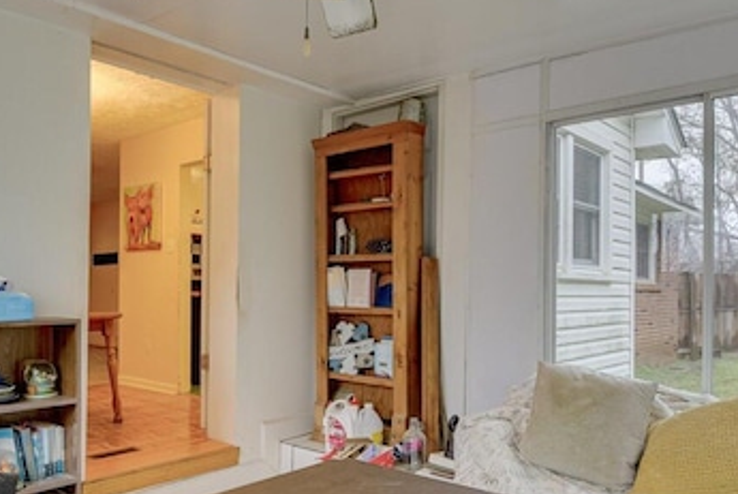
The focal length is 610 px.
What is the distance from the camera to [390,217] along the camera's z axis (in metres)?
4.18

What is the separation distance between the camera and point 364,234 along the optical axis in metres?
4.27

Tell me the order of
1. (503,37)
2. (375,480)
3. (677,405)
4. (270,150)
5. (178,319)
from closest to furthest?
1. (375,480)
2. (677,405)
3. (503,37)
4. (270,150)
5. (178,319)

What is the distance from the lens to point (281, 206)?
4189 mm

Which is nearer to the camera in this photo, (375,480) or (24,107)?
(375,480)

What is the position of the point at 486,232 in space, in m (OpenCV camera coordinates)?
(0.69, -0.08, 3.70)

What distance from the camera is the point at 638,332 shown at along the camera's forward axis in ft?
11.2

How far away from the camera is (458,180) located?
383 cm

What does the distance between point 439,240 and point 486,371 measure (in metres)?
0.86

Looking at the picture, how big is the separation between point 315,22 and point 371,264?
165 centimetres

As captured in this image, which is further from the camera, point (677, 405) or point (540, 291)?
point (540, 291)

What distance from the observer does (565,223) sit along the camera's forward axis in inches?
142

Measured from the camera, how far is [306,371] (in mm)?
4280

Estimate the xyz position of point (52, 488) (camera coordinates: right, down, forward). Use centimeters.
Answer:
(-142, 109, 259)

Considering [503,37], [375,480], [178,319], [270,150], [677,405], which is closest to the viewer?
[375,480]

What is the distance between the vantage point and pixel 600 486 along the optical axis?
2.42 metres

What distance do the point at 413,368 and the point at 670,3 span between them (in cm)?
232

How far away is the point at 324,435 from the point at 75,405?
1.66 m

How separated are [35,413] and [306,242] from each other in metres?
2.08

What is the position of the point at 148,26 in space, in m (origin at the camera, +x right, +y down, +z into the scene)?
(-1.11, -1.10, 3.07)

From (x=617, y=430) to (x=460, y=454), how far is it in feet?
2.21

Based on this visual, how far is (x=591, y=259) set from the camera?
12.0ft
